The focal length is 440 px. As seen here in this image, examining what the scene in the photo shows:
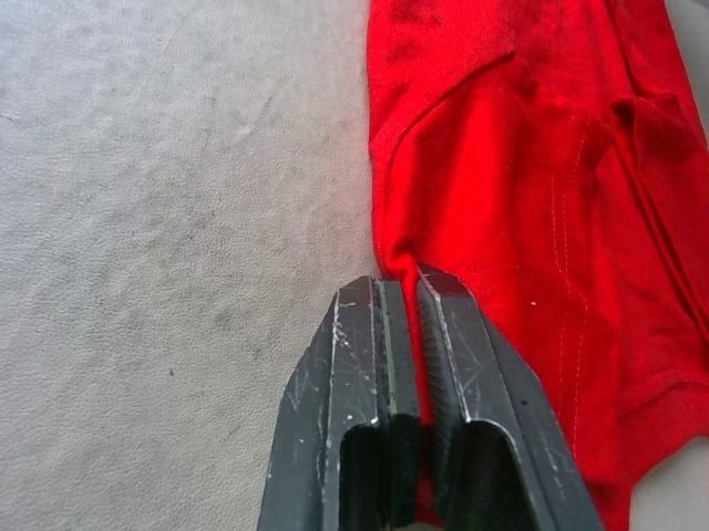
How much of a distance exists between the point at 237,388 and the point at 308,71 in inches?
3.66

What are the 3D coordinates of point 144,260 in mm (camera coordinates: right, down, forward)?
(-43, -1, 88)

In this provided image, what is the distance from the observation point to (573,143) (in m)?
0.157

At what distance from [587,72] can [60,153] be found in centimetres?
21.8

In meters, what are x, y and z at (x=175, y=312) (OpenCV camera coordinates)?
(-0.036, 0.010, 0.087)

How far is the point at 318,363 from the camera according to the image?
67 millimetres

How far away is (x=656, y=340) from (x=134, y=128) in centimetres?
18.0

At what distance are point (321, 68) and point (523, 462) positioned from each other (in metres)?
0.119

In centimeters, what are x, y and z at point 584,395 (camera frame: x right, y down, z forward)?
(6.0, 3.4, 11.2)

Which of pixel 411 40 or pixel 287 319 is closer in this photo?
pixel 287 319

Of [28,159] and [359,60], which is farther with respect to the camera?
[359,60]

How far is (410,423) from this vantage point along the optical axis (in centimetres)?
6.0

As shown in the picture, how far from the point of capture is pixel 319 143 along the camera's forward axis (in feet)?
0.399

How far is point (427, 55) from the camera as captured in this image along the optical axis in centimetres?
13.1

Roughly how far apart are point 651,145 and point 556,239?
0.110 metres

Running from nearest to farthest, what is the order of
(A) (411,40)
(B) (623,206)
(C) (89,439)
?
(C) (89,439) → (A) (411,40) → (B) (623,206)

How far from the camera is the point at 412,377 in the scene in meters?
0.064

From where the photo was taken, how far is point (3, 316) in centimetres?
7.4

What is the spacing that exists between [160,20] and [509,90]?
106 millimetres

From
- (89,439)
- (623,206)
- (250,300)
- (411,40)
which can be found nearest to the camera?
(89,439)

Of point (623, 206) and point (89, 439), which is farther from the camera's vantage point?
point (623, 206)

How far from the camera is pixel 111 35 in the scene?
0.101 m

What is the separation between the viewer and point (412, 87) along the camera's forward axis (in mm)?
124
